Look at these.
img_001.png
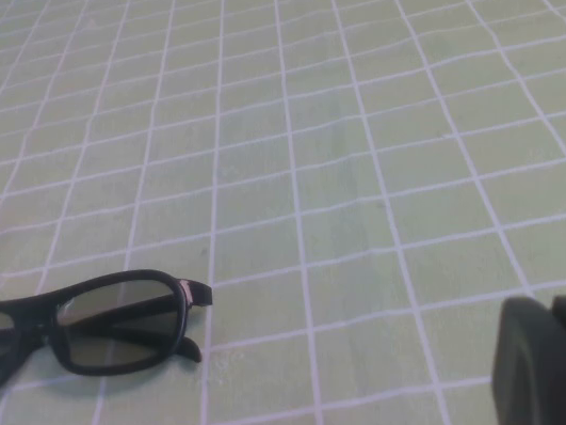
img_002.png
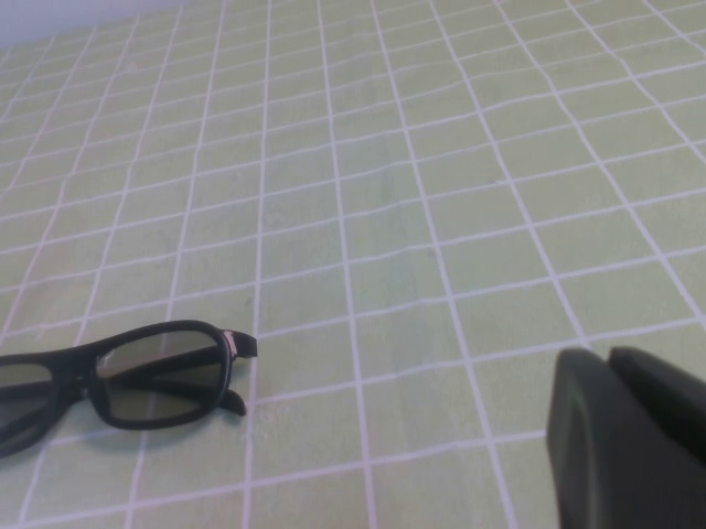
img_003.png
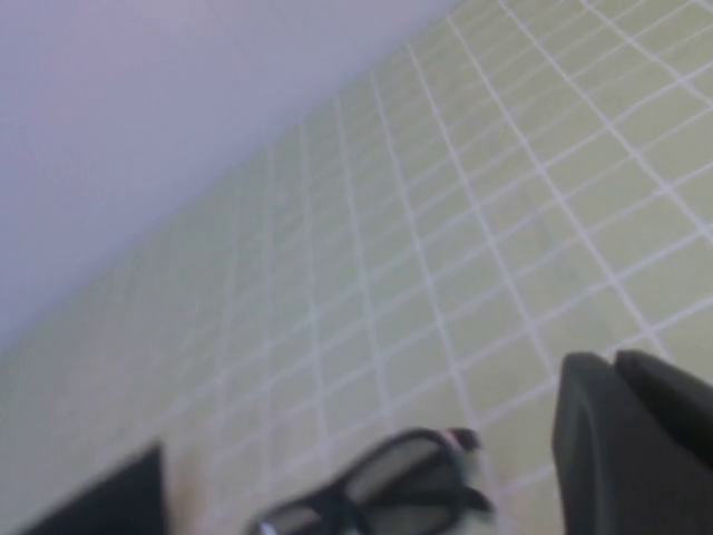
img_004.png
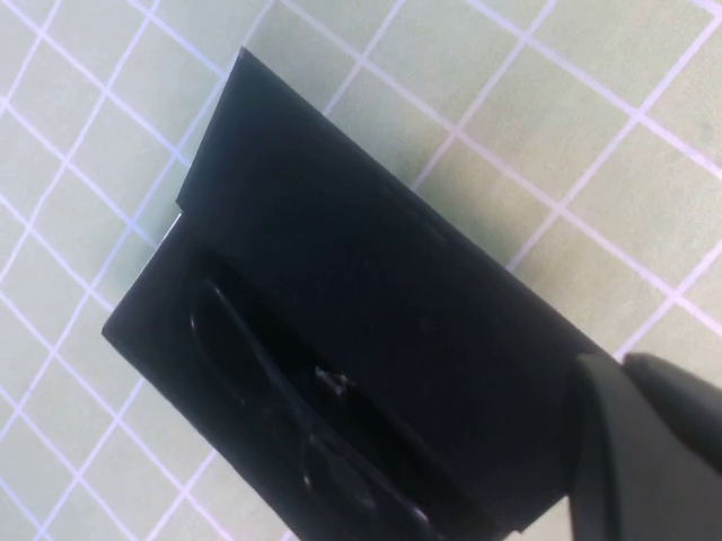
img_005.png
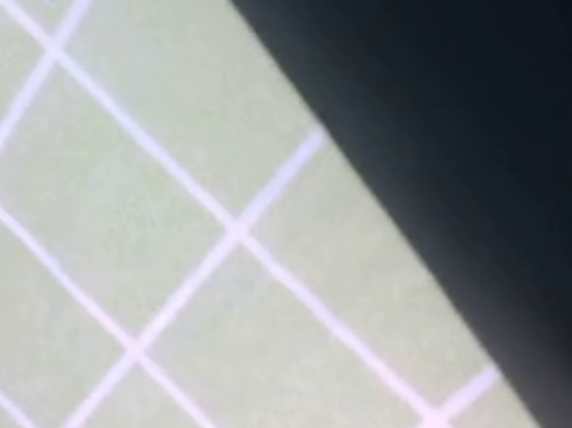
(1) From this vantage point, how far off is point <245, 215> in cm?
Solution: about 20.2 centimetres
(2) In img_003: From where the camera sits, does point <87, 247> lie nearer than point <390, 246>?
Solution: nope
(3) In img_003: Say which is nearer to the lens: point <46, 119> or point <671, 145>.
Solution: point <671, 145>
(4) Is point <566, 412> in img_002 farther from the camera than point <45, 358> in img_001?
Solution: nope
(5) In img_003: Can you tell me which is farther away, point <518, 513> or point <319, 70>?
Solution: point <319, 70>
